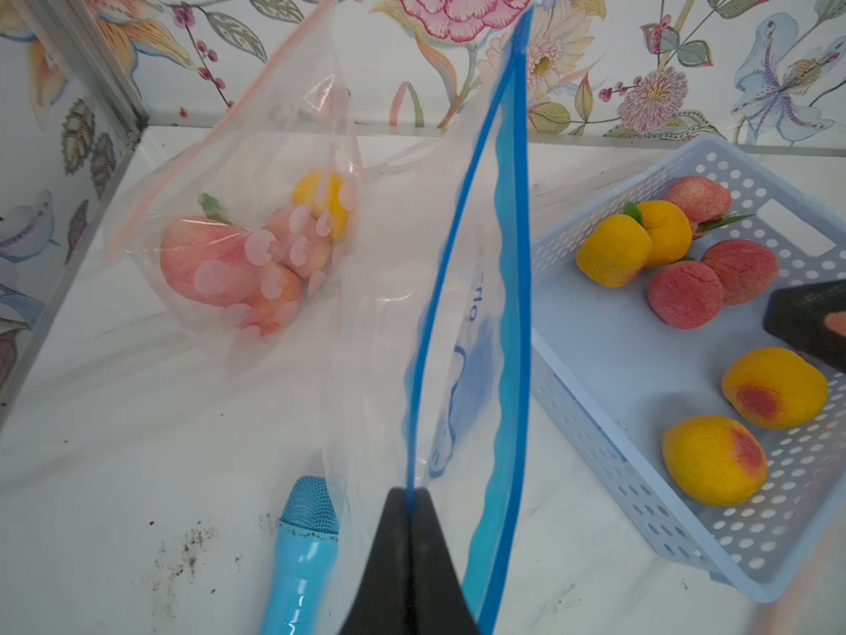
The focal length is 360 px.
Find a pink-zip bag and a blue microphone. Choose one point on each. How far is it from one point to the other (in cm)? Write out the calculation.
Pink-zip bag: pixel (235, 226), depth: about 24.4 cm
Blue microphone: pixel (309, 523), depth: about 23.5 cm
Difference across the image: about 19.3 cm
Depth difference = 24.4 - 23.5 = 0.9 cm
Straight-line distance = sqrt(difference across the image^2 + depth difference^2) = sqrt(19.3^2 + 0.9^2) = 19.3 cm
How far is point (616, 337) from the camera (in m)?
0.354
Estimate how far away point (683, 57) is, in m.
0.454
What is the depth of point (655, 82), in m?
0.474
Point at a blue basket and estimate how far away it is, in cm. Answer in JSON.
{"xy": [626, 375], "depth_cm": 33.7}
